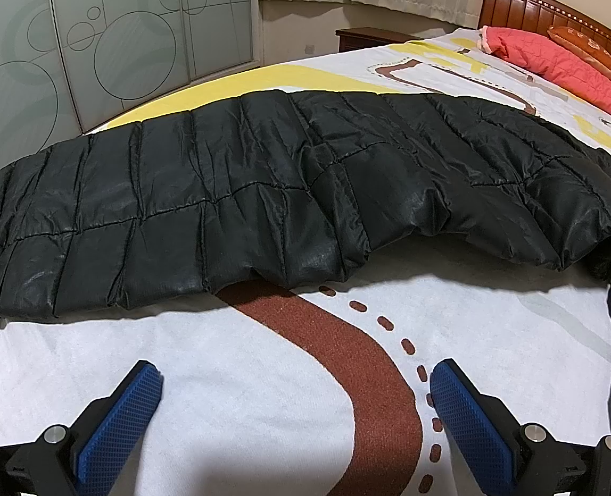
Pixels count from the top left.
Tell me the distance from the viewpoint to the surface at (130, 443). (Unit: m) 0.072 m
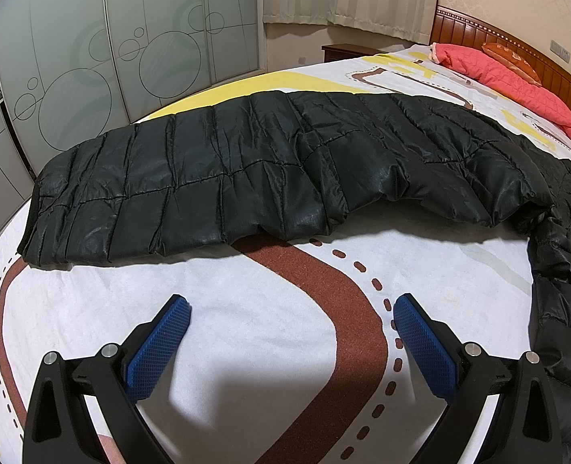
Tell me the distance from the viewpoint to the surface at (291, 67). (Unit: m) 1.777 m
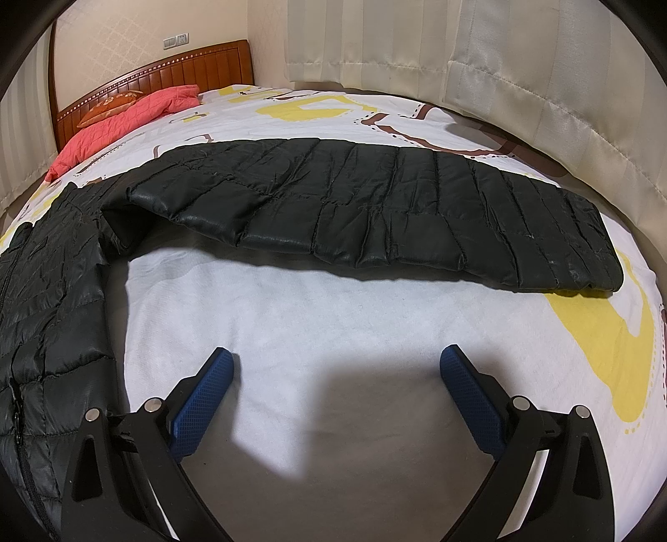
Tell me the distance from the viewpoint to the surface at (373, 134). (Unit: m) 0.297 m
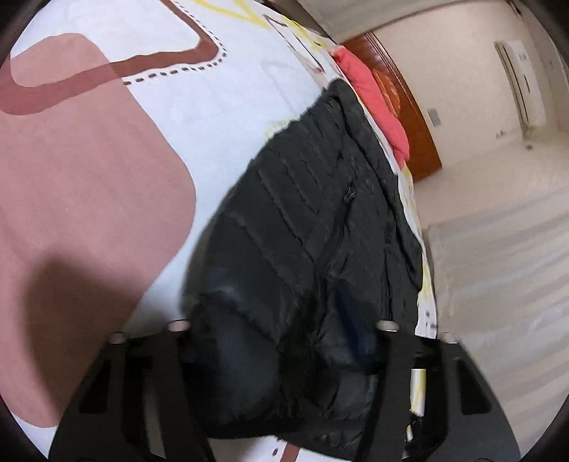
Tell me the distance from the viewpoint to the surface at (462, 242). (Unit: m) 0.936 m
